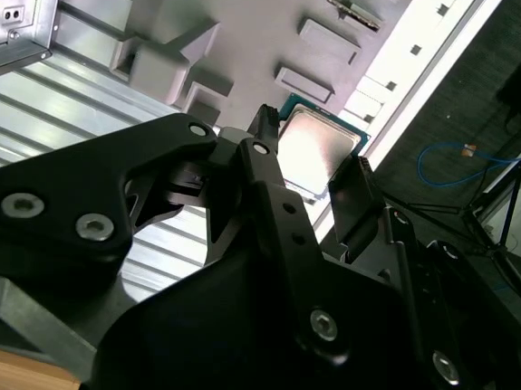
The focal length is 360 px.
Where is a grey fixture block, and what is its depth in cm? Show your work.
Location: (326, 41)
Opposite edges: (301, 27), (355, 57)
Span in the image = √((355 − 301)² + (57 − 27)²) = 62 px
True span ≈ 5.6 cm
Distance = focal length × true span ÷ span in the image = 360 × 5.6 ÷ 62 = 32.5 cm
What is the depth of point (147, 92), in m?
0.215
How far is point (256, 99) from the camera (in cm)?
35.9
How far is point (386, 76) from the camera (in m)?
0.353
